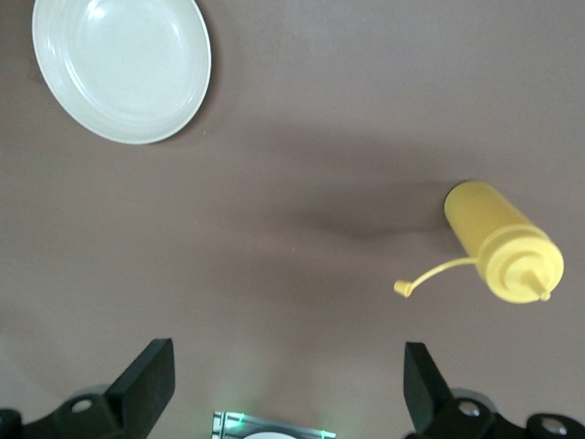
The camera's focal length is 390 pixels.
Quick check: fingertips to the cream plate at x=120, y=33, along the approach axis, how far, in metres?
0.302 metres along the approach axis.
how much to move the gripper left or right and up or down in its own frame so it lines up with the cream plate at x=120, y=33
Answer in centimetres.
Go 20.8 centimetres left and 22.2 centimetres up.
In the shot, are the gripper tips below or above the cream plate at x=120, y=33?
In the shot, the gripper tips are below the cream plate at x=120, y=33.
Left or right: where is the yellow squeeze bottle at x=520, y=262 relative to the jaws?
Right for the yellow squeeze bottle at x=520, y=262.
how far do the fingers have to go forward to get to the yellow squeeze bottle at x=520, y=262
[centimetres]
Something like 14.7 centimetres.
